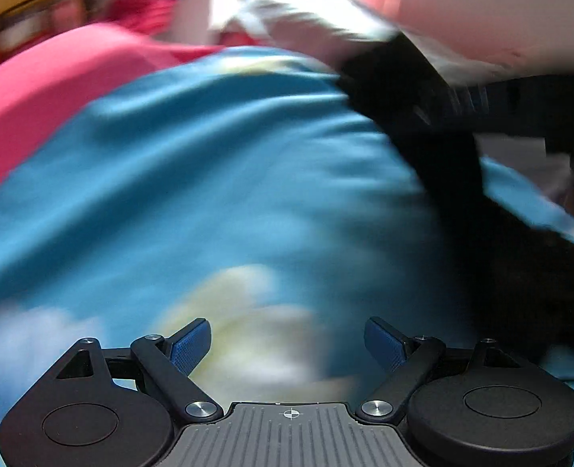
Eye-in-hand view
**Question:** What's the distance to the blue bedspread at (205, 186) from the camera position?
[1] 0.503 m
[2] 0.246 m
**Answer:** [2] 0.246 m

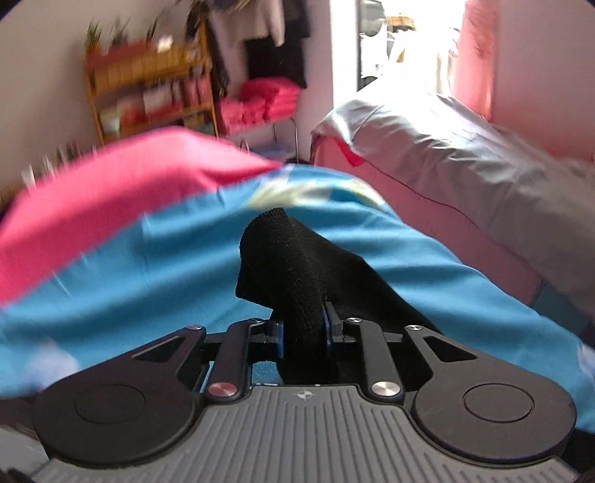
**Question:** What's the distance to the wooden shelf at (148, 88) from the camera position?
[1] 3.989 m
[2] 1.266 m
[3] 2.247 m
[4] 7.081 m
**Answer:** [2] 1.266 m

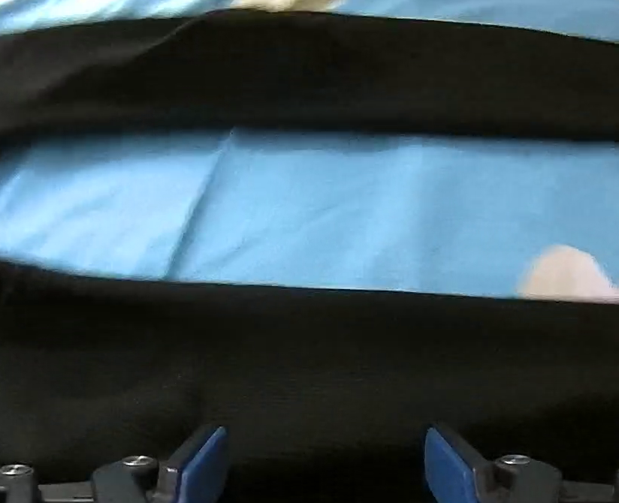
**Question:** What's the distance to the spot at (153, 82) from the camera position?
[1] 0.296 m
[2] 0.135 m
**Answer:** [1] 0.296 m

